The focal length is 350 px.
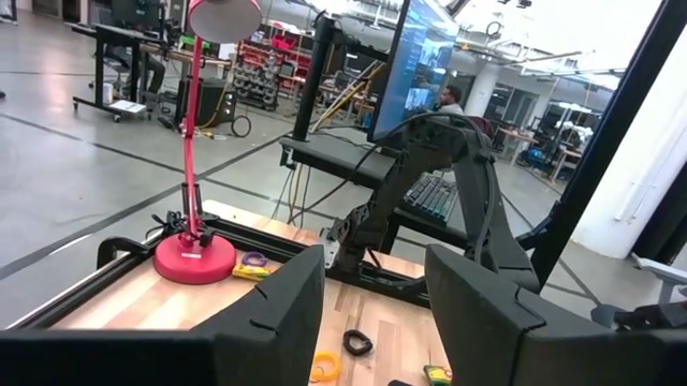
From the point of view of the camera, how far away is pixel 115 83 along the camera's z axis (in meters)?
4.436

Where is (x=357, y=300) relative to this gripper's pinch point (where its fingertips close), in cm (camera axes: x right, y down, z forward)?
(1.3, 19.0, 58.7)

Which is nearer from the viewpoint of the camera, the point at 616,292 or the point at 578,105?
the point at 616,292

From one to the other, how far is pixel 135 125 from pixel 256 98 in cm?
198.3

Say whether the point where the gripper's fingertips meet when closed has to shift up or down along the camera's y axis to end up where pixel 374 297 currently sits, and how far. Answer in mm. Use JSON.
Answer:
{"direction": "down", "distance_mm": 190}

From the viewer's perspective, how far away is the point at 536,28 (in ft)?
14.907

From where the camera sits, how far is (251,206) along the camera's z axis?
9.759 feet

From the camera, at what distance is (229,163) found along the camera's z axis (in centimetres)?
375.2

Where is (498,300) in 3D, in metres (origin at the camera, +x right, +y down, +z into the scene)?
(0.030, 0.021, 0.069)

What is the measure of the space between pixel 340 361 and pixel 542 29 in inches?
210.51

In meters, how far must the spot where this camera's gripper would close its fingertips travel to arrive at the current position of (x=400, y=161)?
0.460

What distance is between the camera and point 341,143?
131.9 cm

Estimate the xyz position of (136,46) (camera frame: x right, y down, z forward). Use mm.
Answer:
(-2437, -1743, 4002)

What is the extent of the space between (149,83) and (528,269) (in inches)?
207.57

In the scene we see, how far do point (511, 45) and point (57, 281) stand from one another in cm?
537.3

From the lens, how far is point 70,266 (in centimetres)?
180.3

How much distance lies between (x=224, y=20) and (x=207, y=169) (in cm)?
307.7

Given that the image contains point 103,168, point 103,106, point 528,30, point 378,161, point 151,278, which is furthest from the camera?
point 528,30

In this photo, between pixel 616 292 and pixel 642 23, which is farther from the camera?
pixel 642 23

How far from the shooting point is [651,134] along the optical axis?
3379 mm

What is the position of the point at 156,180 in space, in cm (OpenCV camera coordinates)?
(-162.2, -13.5, 294.8)

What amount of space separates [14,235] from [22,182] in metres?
0.721

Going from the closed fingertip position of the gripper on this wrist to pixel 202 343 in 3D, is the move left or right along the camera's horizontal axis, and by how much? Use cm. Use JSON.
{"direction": "left", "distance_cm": 2.4}

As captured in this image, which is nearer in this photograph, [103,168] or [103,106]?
[103,168]

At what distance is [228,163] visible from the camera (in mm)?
3752

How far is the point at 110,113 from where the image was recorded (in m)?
4.252

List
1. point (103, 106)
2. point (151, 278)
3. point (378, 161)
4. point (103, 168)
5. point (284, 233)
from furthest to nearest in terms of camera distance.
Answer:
1. point (103, 106)
2. point (103, 168)
3. point (378, 161)
4. point (284, 233)
5. point (151, 278)
